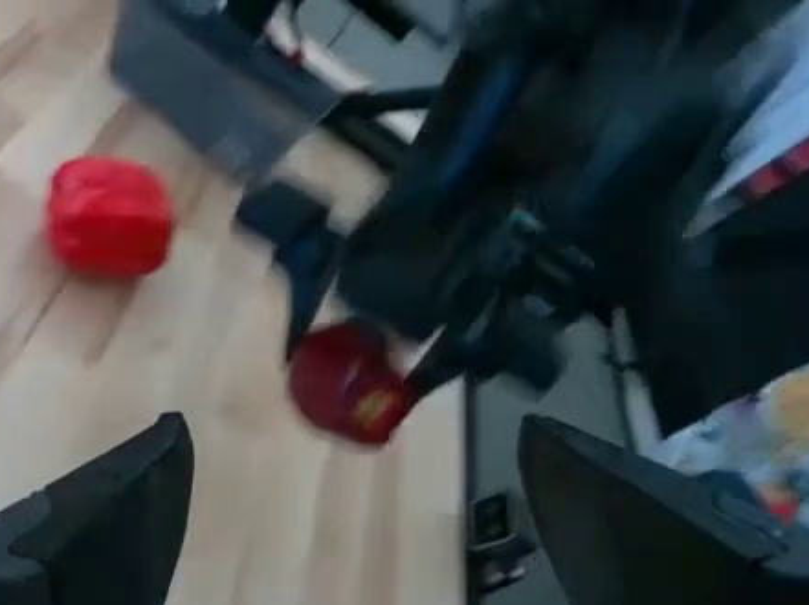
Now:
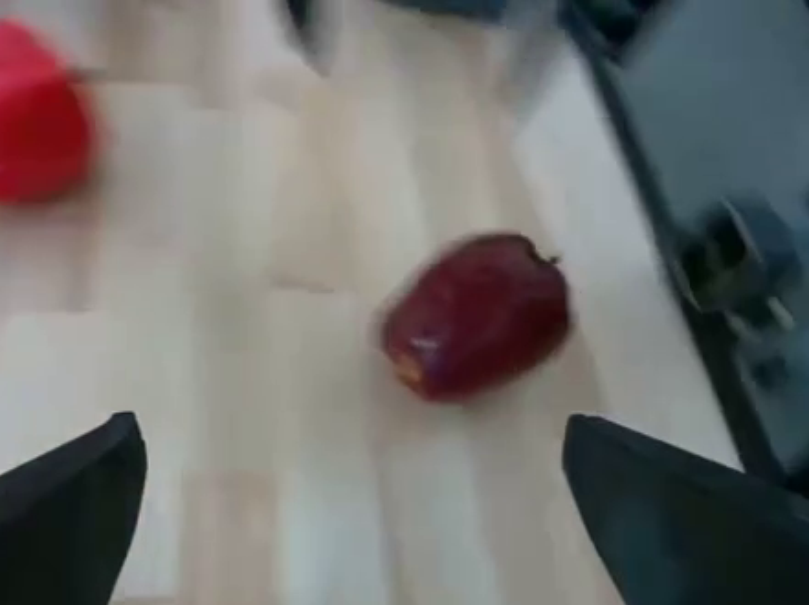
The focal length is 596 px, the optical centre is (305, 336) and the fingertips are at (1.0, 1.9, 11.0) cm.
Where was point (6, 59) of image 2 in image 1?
[135, 193]
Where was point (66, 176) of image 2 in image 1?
[126, 273]
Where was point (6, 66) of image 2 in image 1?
[133, 198]
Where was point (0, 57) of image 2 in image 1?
[132, 190]
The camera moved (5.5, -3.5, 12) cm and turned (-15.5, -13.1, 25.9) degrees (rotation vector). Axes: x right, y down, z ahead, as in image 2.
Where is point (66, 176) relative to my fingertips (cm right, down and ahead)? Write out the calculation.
Match in image 1: (126, 273)
Lens distortion: small
Without the rotation = (126, 273) rotated by (15.5, 13.1, -25.9) degrees = (213, 170)
Parallax in x = 213 - 66 = 147 px
Pixels from centre = 213 - 305 = -92 px
Depth = (focal length * move right - pixels from centre * move ahead) / parallax = (596 * 5.5 - (-92) * 12) / 147 = (3278 - (-1104)) / 147 = 4382 / 147 = 29.8 cm
Right of the camera = (x - centre x) * depth / focal length = (66 - 305) * 29.8 / 596 = -11.9 cm
Down from the camera = (y - centre y) * depth / focal length = (176 - 336) * 29.8 / 596 = -8.0 cm
Offset = (right, down, depth) - fingertips = (-11.9, -8.0, 29.8) - (1.0, 1.9, 11.0) = (-12.9, -9.9, 18.8) cm
Between the fingers? no
